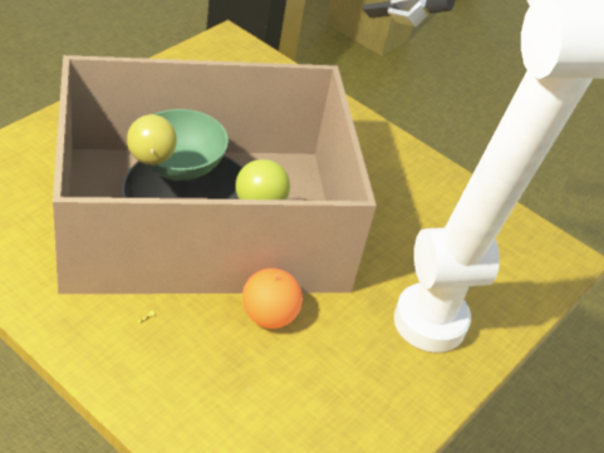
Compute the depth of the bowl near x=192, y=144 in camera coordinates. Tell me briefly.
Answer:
1.36 meters or so.
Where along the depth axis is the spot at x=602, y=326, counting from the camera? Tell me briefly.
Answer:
That's 2.49 meters.
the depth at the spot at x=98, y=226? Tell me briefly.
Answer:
The camera is 1.12 meters from the spot at x=98, y=226.
